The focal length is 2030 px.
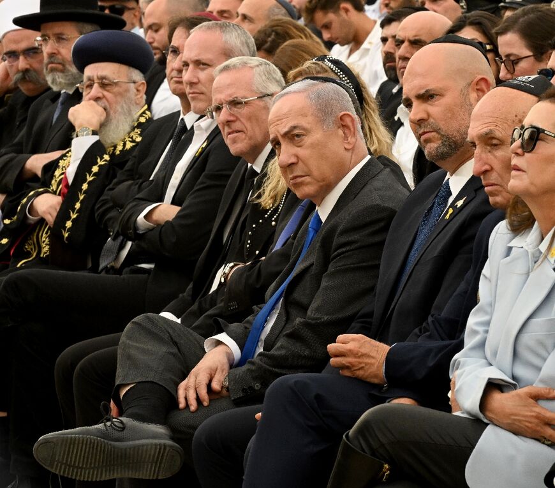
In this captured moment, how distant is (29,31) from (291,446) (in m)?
11.1

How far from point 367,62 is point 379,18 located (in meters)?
1.87

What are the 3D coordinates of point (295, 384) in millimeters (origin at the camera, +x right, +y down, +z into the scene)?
(58, 446, 6461)

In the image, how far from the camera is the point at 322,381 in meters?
6.60

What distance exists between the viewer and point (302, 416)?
6.43 meters

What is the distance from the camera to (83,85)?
14.2 meters

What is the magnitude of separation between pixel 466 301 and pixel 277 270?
213cm

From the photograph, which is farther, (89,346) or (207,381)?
(89,346)

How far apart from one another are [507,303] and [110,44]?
824 centimetres

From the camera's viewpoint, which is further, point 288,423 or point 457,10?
point 457,10

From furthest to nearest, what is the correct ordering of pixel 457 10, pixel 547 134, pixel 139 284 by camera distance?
pixel 457 10 > pixel 139 284 > pixel 547 134

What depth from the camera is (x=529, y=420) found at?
540 cm

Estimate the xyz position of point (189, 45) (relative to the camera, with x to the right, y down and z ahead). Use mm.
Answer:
(-510, -1153, 11805)

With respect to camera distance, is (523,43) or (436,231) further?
(523,43)

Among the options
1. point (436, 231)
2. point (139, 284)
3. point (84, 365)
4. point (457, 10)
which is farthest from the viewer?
point (457, 10)

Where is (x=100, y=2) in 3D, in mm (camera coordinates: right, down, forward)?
(-1655, -2260, 18984)

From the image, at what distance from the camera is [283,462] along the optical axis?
639 centimetres

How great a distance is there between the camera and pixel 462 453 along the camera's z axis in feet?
18.1

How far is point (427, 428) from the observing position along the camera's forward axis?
5.59 metres

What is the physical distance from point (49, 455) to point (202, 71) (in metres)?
4.72

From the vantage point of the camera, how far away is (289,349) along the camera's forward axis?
7492 millimetres

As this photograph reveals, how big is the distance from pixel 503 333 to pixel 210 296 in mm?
3898

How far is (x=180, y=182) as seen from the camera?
1137cm
